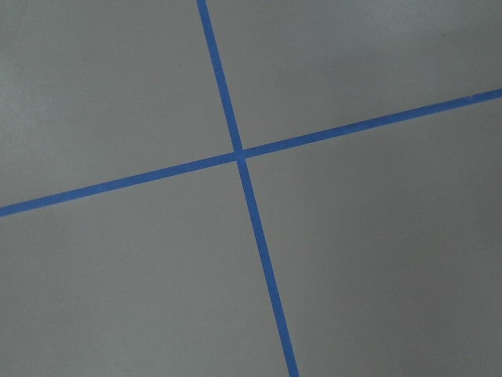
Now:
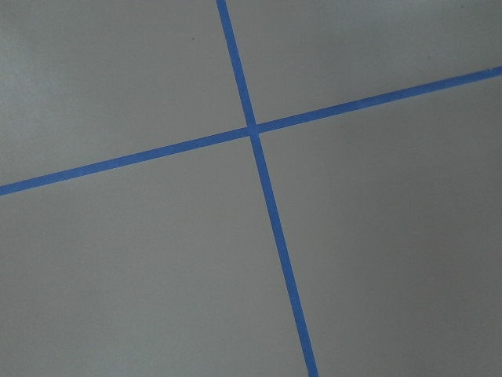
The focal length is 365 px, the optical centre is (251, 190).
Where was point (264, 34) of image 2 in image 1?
[251, 60]
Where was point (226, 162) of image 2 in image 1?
[213, 187]
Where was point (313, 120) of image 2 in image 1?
[298, 145]
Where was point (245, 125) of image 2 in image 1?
[231, 150]
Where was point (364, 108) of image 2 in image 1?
[348, 134]
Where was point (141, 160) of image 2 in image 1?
[129, 185]
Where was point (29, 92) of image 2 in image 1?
[16, 116]
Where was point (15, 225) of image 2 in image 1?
[1, 250]
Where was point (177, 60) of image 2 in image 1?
[165, 85]
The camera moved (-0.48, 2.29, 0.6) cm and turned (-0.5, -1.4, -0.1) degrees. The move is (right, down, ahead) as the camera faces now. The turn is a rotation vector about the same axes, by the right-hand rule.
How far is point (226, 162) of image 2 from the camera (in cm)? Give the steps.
Same point in image 1: (213, 187)
Lens distortion: small
With the camera's turn undone = (213, 187) rotated by (0.5, 1.4, 0.1) degrees = (222, 184)
Parallax in y = 184 - 162 = 22 px
Pixels from centre = 184 - 190 = -6 px
Depth = (focal length * move down - pixels from centre * move ahead) / parallax = (365 * 2.29 - (-6) * 0.6) / 22 = (835.85 - (-3.6)) / 22 = 839.45 / 22 = 38.2 cm
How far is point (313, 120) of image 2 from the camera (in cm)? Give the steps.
Same point in image 1: (298, 145)
Lens distortion: small
With the camera's turn undone = (298, 145) rotated by (0.5, 1.4, 0.1) degrees = (307, 142)
Parallax in y = 142 - 120 = 22 px
Pixels from centre = 142 - 190 = -48 px
Depth = (focal length * move down - pixels from centre * move ahead) / parallax = (365 * 2.29 - (-48) * 0.6) / 22 = (835.85 - (-28.8)) / 22 = 864.65 / 22 = 39.3 cm
